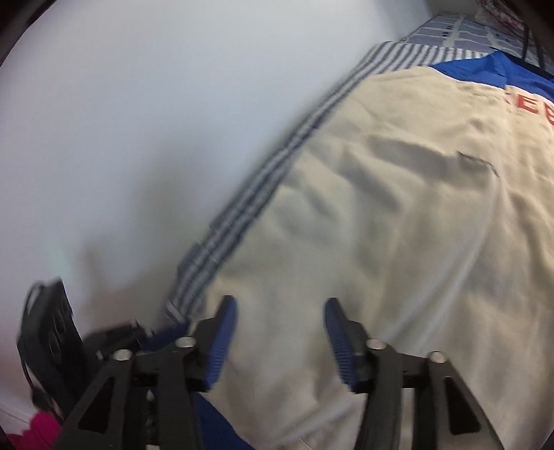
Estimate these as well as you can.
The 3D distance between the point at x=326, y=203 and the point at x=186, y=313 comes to 8.5 inches.
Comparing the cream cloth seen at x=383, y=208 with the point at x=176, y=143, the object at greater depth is the point at x=176, y=143.
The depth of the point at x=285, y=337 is 6.4 inches.
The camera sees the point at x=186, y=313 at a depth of 9.9 inches.
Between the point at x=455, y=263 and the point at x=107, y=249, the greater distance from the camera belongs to the point at x=107, y=249.
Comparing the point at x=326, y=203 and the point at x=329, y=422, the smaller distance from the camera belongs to the point at x=329, y=422.
